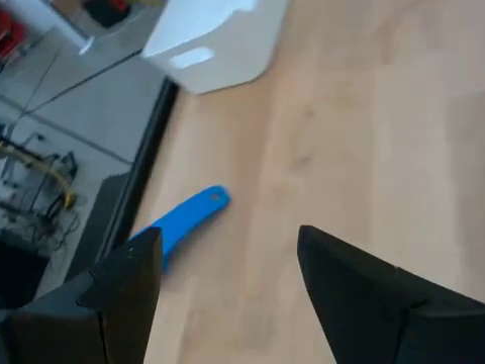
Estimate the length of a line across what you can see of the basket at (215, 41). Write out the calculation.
True span: about 15.5 cm
Edges: (144, 47), (275, 47)
Span in pixels = 275 - 144 = 131 px
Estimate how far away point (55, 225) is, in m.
2.364
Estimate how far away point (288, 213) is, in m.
0.265
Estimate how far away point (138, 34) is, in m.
3.165
